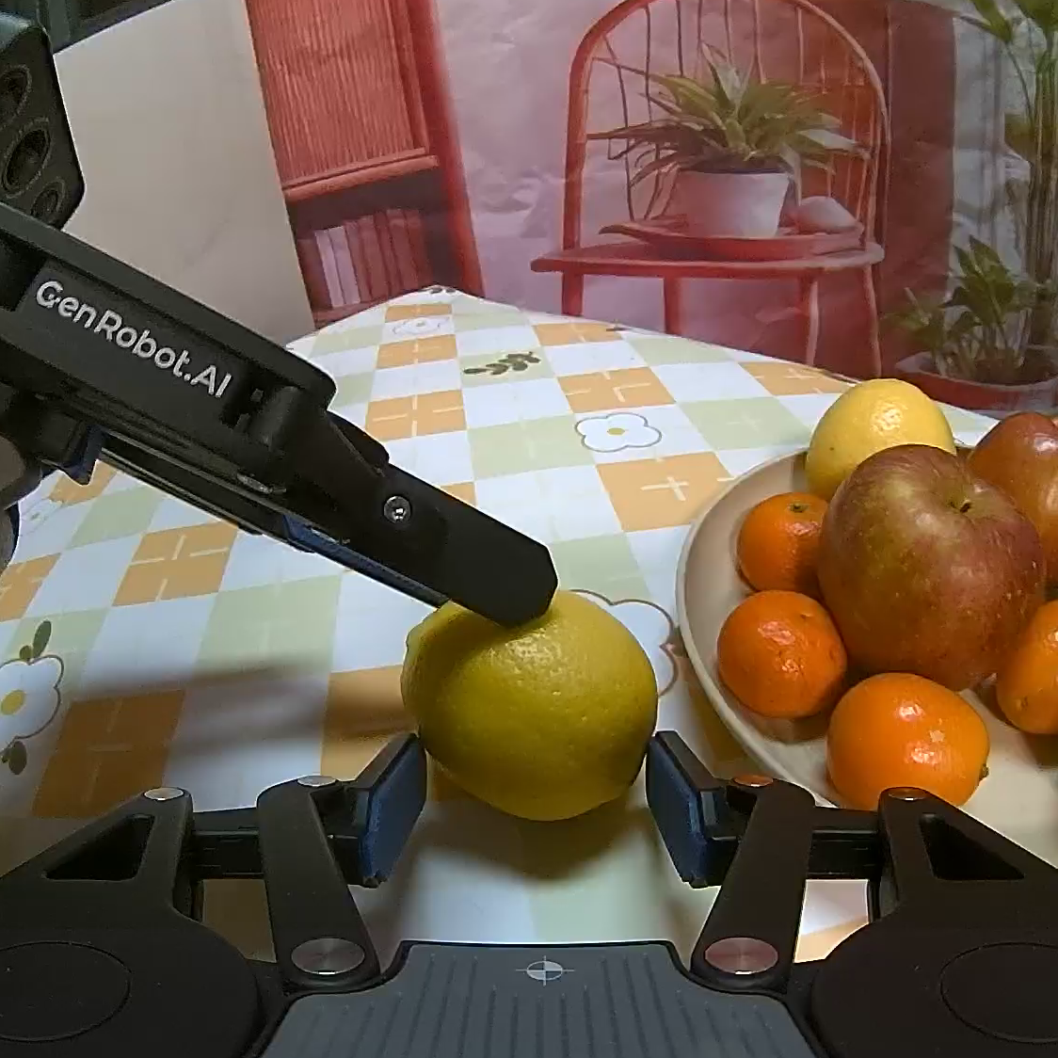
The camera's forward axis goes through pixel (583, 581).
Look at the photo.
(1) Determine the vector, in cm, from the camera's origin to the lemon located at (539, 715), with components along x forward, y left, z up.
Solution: (12.7, 0.0, -2.4)
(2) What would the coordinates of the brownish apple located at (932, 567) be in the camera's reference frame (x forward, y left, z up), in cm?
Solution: (14.7, -9.3, 0.4)
